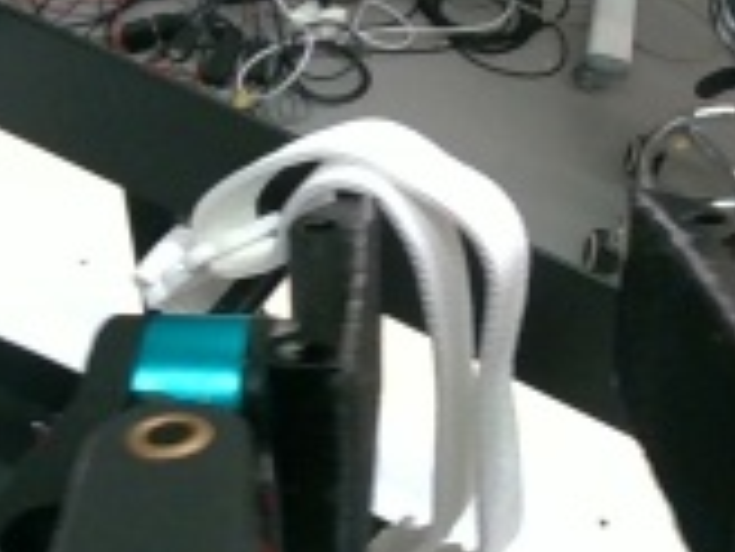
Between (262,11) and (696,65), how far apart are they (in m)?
0.718

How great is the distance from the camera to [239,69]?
54.96 inches

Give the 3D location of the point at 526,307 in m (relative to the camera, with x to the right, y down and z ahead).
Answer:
(0.018, 0.003, 0.109)

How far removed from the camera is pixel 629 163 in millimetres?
1385

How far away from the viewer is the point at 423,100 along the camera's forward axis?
1438 mm

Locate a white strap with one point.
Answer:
(441, 356)

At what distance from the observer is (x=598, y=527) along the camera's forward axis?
311 millimetres

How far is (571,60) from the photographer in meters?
1.544

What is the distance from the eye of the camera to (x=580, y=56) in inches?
61.41

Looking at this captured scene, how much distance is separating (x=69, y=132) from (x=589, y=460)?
0.761ft

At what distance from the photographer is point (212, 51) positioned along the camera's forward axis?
1.424 m

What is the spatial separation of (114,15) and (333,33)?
0.333m

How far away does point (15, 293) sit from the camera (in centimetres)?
34.1

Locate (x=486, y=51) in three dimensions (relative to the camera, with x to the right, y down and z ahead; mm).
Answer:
(190, -357, 1533)

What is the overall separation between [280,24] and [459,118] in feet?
0.994
